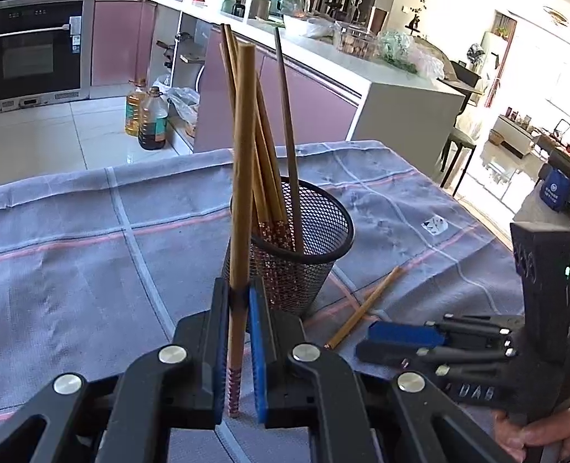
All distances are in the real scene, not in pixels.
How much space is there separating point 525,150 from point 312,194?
15.770ft

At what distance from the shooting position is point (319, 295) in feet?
1.022

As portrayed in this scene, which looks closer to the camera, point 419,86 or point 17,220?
point 17,220

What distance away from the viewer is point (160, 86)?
5.710 feet

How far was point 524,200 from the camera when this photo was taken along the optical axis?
316.8 cm

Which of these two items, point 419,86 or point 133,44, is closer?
point 419,86

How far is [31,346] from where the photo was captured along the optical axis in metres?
0.186

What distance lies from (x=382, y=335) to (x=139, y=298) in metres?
0.192

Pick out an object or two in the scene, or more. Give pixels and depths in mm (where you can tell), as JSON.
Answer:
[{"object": "wooden chopstick", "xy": [244, 175], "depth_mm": 107}, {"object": "grey checked cloth", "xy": [10, 274], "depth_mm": 216}, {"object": "black mesh cup", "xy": [310, 241]}]

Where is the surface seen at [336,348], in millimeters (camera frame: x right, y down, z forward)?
(44, 97, 270)

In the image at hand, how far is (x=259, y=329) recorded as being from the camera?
93 mm

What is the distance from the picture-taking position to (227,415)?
0.678ft

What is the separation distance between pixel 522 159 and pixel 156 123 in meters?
4.450

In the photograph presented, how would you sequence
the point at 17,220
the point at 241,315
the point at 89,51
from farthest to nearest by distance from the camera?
1. the point at 89,51
2. the point at 17,220
3. the point at 241,315

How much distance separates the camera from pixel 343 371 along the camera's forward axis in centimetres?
7.7

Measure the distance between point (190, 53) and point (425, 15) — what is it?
163.80 inches

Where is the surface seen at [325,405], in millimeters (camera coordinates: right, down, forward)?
(10, 37, 66)

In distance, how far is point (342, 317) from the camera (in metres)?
0.299
